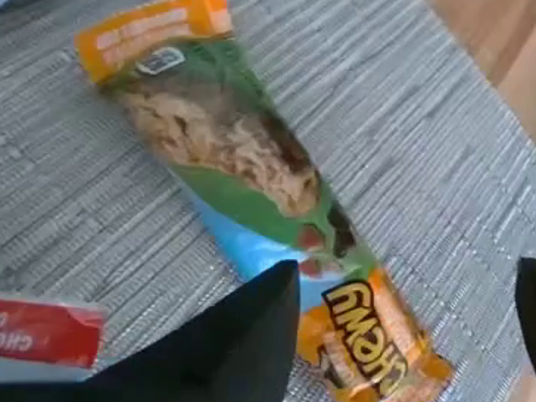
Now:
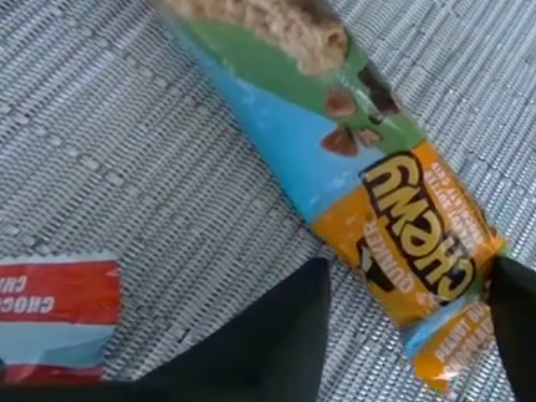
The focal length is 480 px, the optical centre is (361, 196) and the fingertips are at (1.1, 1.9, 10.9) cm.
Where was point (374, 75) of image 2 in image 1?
[341, 214]
